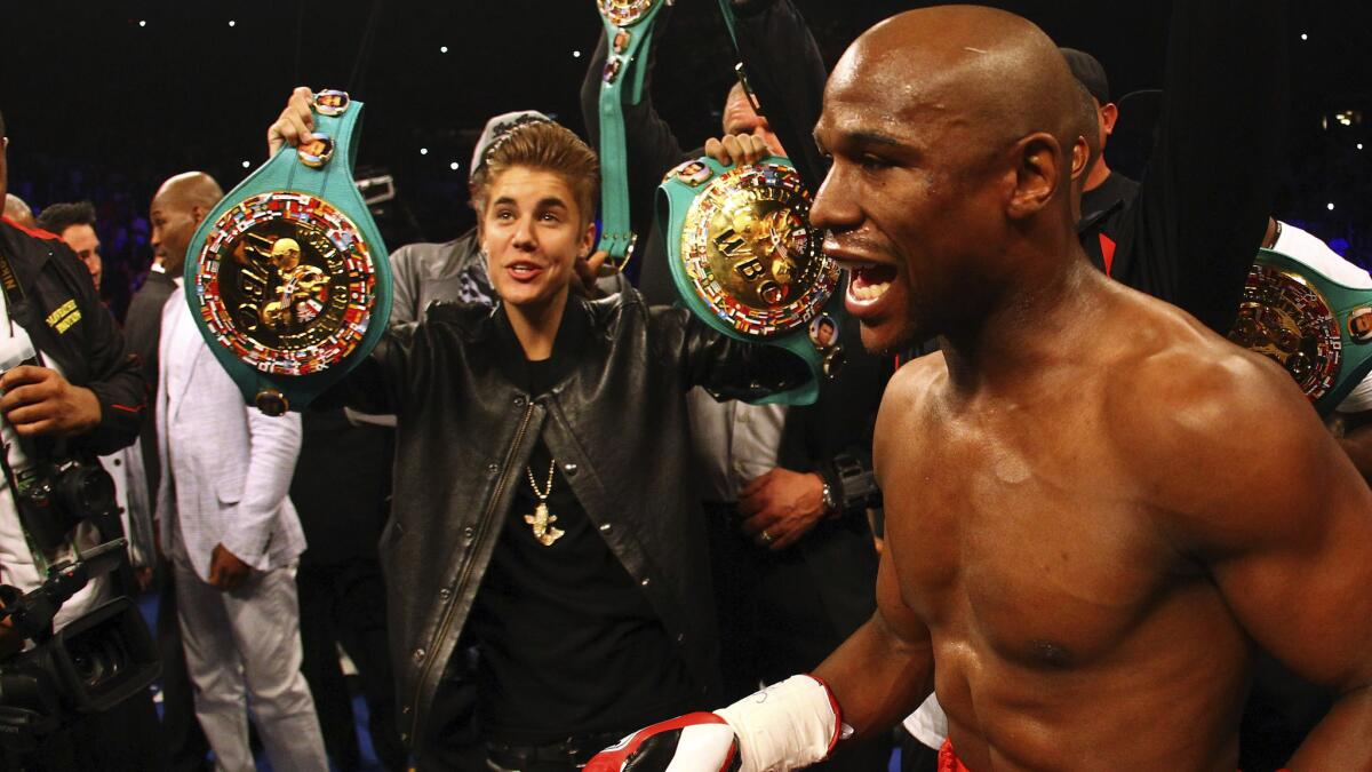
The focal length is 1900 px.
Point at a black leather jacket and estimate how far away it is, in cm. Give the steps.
Location: (588, 443)
Opposite edges: (382, 546), (784, 352)
Apparent size = √((784 - 382)² + (546 - 352)²) = 446 px
Actual size ≈ 55.9 cm
Depth = focal length × actual size / apparent size = 1900 × 55.9 / 446 = 238.1 cm
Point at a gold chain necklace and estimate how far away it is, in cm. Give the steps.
Location: (542, 510)
Opposite edges: (547, 546), (549, 462)
Apparent size = √((549 - 547)² + (546 - 462)²) = 84 px
Actual size ≈ 10.4 cm
Depth = focal length × actual size / apparent size = 1900 × 10.4 / 84 = 235.2 cm
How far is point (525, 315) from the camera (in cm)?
243.0
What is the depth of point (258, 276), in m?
2.252
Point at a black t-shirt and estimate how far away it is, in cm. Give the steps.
Location: (564, 609)
Opposite edges: (502, 312), (584, 732)
Apparent size = √((584 - 502)² + (732 - 312)²) = 428 px
Actual size ≈ 53.5 cm
Depth = focal length × actual size / apparent size = 1900 × 53.5 / 428 = 237.5 cm
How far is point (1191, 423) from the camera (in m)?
1.676
